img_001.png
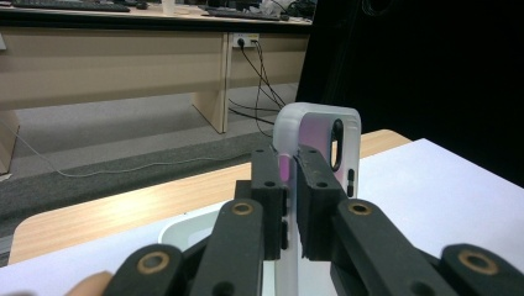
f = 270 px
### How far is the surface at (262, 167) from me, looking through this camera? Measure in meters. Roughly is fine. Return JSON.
{"value_m": 0.09}

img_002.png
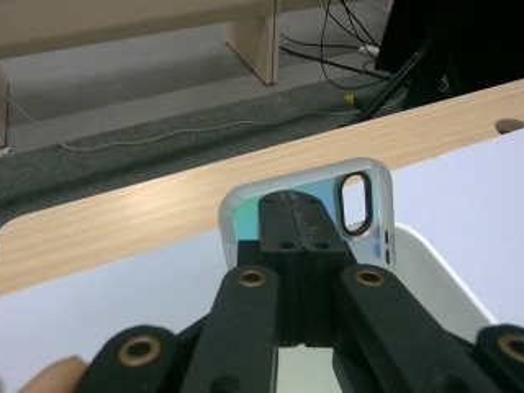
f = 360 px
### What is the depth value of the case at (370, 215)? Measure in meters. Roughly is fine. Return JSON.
{"value_m": 0.16}

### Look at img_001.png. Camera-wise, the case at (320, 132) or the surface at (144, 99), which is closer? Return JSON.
{"value": "case at (320, 132)"}

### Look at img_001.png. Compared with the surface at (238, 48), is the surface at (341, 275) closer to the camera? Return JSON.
{"value": true}

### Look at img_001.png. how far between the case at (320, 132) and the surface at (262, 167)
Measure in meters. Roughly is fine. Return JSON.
{"value_m": 0.06}

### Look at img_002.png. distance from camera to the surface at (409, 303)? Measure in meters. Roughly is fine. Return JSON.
{"value_m": 0.06}

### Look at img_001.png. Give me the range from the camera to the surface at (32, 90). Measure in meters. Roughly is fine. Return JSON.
{"value_m": 1.25}

